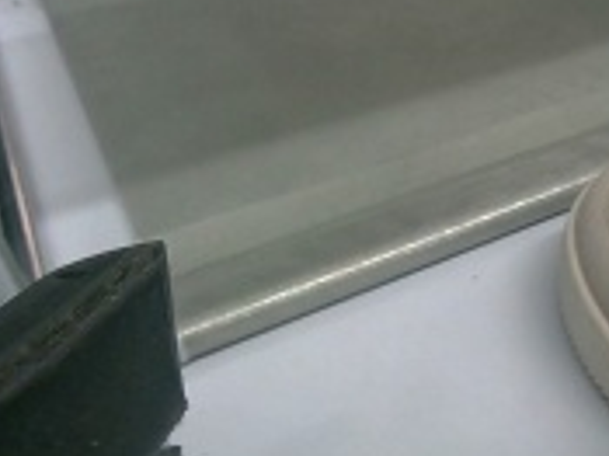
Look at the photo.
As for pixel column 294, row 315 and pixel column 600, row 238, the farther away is pixel column 294, row 315.
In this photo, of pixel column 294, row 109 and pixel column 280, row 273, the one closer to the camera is pixel column 280, row 273.
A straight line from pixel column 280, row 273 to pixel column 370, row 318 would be 2.8cm long.
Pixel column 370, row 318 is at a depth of 19.8cm.
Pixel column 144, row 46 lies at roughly 32.6cm from the camera.
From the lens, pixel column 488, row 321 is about 19.0cm away.
